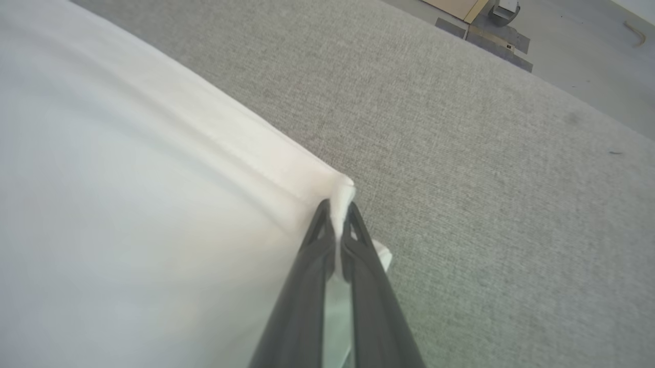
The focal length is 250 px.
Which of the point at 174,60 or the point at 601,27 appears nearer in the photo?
the point at 174,60

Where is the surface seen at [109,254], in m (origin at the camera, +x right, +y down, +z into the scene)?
(-0.089, 0.029, 0.100)

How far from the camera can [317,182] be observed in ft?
0.351

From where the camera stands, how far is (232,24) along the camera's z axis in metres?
0.124

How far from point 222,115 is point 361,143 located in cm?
6.3

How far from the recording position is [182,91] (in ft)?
0.373

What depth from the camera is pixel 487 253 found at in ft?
0.357

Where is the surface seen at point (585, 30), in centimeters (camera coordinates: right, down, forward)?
(67.1, -39.9, 61.8)

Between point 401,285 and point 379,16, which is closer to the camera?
point 401,285

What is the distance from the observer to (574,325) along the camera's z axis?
0.350 ft

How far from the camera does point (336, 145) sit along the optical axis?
11.2 centimetres

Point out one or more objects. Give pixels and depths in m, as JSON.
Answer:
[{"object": "garment", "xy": [128, 204], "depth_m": 0.106}]

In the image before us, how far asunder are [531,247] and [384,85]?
0.102 m

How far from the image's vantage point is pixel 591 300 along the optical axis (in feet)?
0.362

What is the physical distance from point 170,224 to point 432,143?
12.2cm

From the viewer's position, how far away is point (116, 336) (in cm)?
9.2

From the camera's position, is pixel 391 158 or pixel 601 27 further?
pixel 601 27

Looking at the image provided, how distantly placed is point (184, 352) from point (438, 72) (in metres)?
0.173
